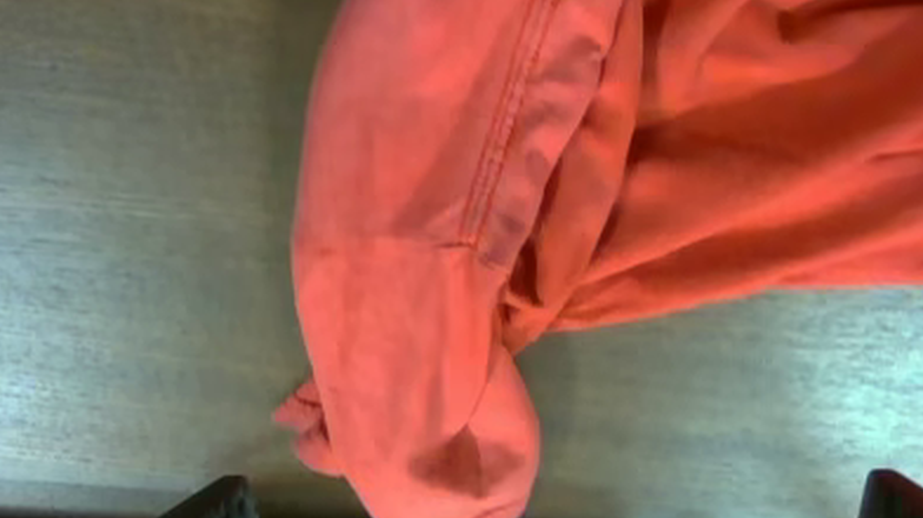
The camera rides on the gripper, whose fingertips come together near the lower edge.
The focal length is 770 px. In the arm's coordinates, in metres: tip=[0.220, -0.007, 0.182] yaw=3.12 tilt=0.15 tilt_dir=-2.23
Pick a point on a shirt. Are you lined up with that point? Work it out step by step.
Shirt: at (436, 417)
Spot straight below the gripper: (520, 184)
Gap right in the image ≈ -0.030 m
Gap up in the image ≈ -0.083 m
Image right, in the arm's axes = (cos(yaw), sin(yaw)) = (cos(3.12), sin(3.12)) = (-1.000, 0.022)
Image up, in the arm's axes = (-sin(yaw), cos(yaw)) = (-0.022, -1.000)
Move = gap right × image right + gap up × image up = -0.030 × (-1.000, 0.022) + (-0.083) × (-0.022, -1.000) = (0.032, 0.082) m
Target = tip + move = (0.220, -0.007) + (0.032, 0.082) = (0.252, 0.075) m
Distance to move = √(0.032² + 0.082²) = 0.088 m
Lined up (within 0.02 m)? 0.088 ≥ 0.02, so no
